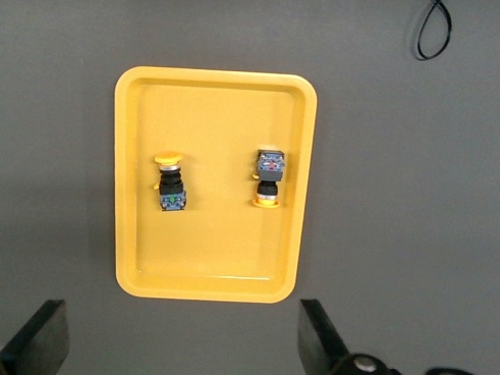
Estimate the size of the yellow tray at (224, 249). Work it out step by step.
Real span ≈ 33.1 cm
Edges: (204, 299), (217, 71)
Apparent span = √((217 - 204)² + (299 - 71)²) = 228 px
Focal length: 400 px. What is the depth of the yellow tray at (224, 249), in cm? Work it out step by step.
Depth = focal length · real span / apparent span = 400 · 33.1 / 228 = 58.1 cm
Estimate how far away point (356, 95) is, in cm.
53.9
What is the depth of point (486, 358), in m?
0.637
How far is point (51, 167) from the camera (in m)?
0.572
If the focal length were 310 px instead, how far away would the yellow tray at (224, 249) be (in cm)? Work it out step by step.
Depth = focal length · real span / apparent span = 310 · 33.1 / 228 = 45.0 cm
